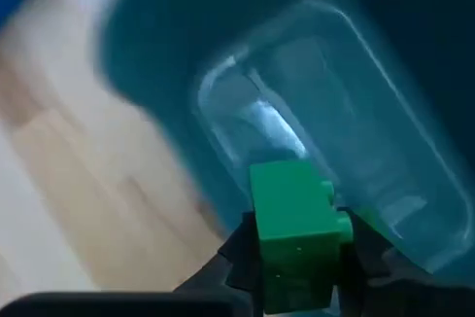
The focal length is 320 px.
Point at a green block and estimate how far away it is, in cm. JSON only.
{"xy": [303, 228], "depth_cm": 7.8}
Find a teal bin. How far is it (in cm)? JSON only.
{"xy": [394, 88], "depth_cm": 18.3}
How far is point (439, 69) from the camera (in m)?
0.16
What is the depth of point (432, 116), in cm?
17.8
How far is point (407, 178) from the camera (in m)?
0.18
